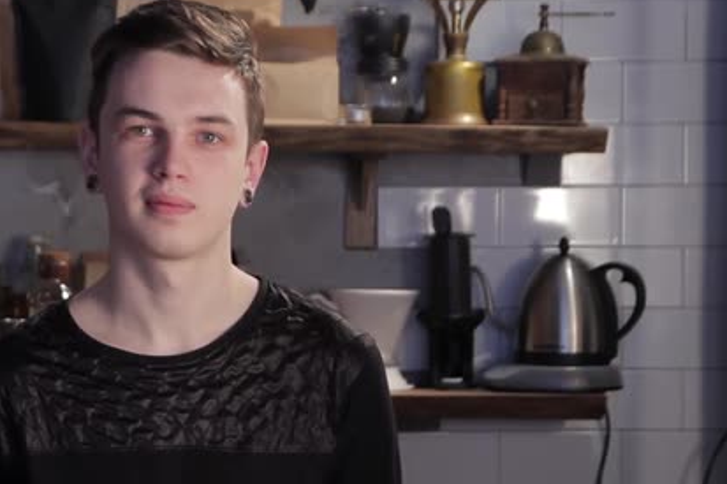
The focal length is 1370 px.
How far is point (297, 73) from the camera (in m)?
3.018
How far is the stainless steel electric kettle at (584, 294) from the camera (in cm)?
306.4
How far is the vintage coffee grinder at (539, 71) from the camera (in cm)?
310.7
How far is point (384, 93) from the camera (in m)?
3.113
